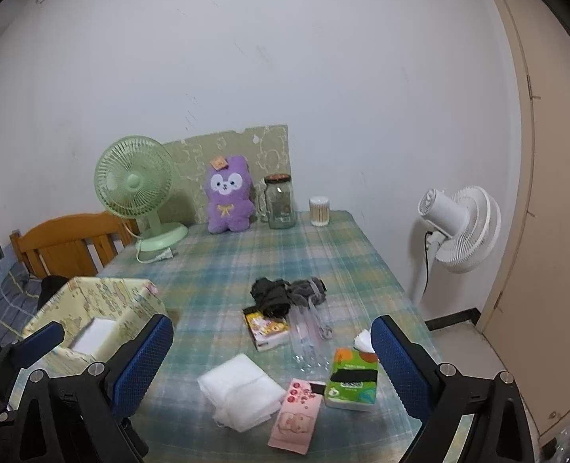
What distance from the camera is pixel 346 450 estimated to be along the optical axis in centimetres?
15.9

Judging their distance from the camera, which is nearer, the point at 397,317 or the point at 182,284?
the point at 397,317

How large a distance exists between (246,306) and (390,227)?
2.070 ft

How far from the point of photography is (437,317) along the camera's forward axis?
1040mm

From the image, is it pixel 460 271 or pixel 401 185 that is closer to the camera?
pixel 460 271

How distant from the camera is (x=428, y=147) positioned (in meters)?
0.703

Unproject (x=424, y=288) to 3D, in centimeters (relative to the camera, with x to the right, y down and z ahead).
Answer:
(50.2, 19.4, 75.5)

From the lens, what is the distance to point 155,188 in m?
0.543

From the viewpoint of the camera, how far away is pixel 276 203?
25.10 inches

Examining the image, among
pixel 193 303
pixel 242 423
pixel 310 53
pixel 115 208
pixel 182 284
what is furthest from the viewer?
pixel 310 53

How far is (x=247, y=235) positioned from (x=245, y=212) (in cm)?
7.2

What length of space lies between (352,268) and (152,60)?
827 mm

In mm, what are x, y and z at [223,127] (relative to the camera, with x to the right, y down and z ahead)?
(-176, -311, 664)

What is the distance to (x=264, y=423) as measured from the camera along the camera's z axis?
0.198 m

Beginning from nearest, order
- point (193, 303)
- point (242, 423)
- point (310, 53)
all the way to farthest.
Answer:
point (242, 423)
point (193, 303)
point (310, 53)

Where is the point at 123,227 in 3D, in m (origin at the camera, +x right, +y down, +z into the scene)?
(-0.564, -0.023, 0.724)

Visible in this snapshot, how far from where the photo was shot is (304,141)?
694mm

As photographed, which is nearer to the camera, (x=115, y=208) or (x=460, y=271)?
(x=115, y=208)

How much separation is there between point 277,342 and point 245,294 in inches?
5.42

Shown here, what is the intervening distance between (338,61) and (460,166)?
0.574 metres

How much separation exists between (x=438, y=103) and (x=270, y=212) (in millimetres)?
699

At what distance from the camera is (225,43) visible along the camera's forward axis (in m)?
0.553

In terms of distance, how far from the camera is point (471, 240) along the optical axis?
0.548m
